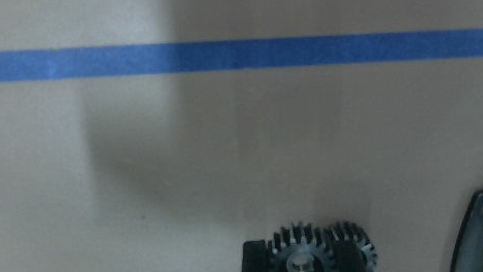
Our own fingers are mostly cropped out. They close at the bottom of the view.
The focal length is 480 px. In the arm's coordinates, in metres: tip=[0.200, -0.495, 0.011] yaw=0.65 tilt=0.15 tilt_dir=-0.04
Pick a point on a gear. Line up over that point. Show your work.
Gear: pixel (302, 257)
Where the gripper would land: (299, 271)
Offset right in the image ~ 0.000 m
Offset up in the image ~ 0.008 m
Image right, in the arm's axes = (cos(yaw), sin(yaw)) = (cos(0.65), sin(0.65)) = (0.796, 0.605)
Image up, in the arm's axes = (-sin(yaw), cos(yaw)) = (-0.605, 0.796)
Move = offset right * image right + offset up * image up = 0.000 * (0.796, 0.605) + 0.008 * (-0.605, 0.796) = (-0.005, 0.006) m
Target = tip + move = (0.200, -0.495) + (-0.005, 0.006) = (0.195, -0.489) m
Length of the move = sqrt((-0.005)**2 + 0.006**2) = 0.008 m
Lined up before moving (within 0.02 m)? 0.008 < 0.02, so yes
